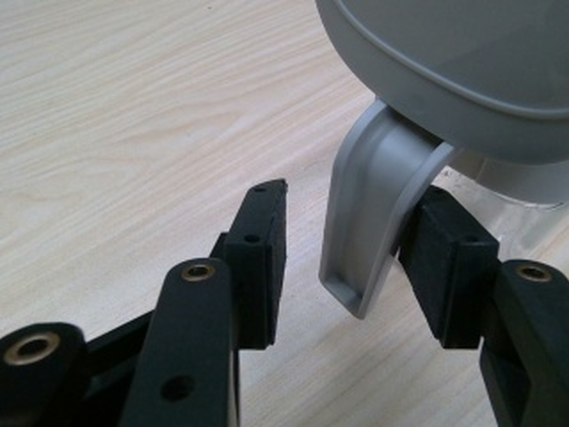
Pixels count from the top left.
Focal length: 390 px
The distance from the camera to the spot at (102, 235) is 7.3 inches.
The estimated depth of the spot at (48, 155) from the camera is 8.6 inches.
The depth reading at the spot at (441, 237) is 3.2 inches.
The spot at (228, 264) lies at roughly 3.2 inches from the camera.
